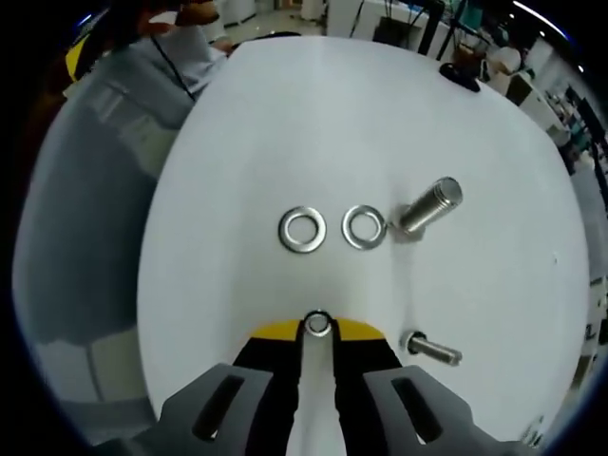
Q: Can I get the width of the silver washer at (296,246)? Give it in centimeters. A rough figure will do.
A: 4 cm
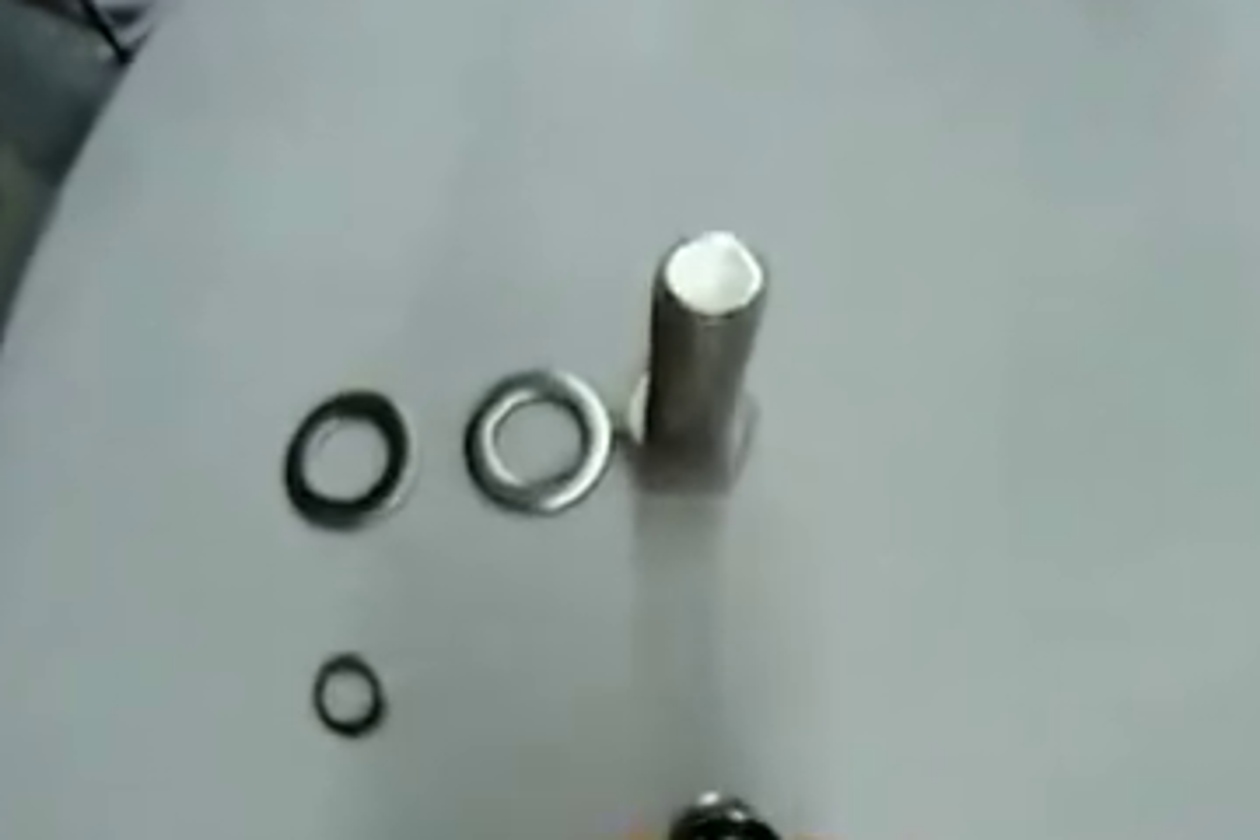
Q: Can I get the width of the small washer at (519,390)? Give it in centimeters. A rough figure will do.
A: 3 cm
